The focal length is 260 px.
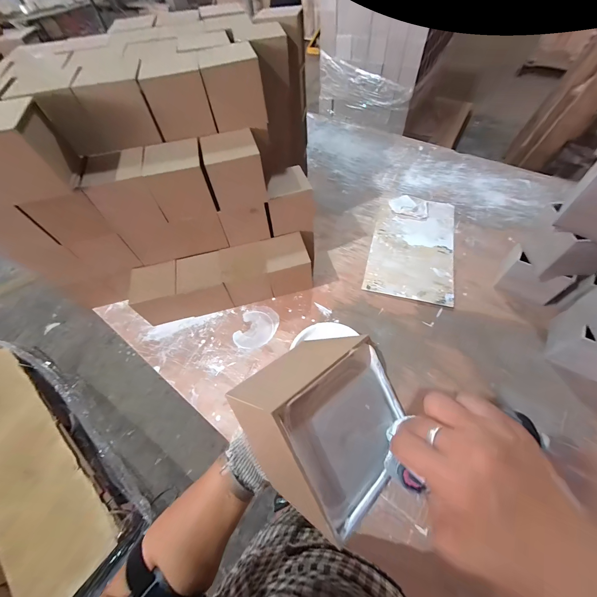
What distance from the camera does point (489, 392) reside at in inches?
21.81

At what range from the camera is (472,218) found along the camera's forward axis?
32.73 inches

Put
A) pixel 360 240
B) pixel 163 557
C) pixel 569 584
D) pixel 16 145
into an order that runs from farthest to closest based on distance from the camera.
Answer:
pixel 360 240 > pixel 16 145 > pixel 163 557 > pixel 569 584

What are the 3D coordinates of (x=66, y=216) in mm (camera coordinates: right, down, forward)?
(-489, -174, 559)

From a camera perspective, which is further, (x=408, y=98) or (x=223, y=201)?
(x=408, y=98)

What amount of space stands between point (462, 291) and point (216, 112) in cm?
71.6

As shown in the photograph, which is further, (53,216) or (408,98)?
(408,98)

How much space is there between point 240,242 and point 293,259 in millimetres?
152

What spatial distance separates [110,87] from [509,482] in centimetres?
76.4

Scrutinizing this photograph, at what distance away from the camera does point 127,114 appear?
55.0 cm

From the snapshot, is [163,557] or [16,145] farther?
[16,145]

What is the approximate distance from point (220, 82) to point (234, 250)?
0.339 meters

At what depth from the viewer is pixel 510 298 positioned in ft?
2.200

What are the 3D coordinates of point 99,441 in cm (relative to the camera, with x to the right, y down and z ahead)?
(-90.9, 65.1, 121.1)

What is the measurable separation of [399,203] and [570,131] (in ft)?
2.919

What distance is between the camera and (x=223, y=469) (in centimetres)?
28.5

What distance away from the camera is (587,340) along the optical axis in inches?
19.43

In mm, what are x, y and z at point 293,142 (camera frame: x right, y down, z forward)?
(-14, -451, 765)

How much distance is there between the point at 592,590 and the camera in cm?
13.1

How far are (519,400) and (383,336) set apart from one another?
289 millimetres

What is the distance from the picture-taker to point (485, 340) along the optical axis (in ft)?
1.993

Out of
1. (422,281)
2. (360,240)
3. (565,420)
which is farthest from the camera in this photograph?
(360,240)

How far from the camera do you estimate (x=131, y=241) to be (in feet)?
2.002
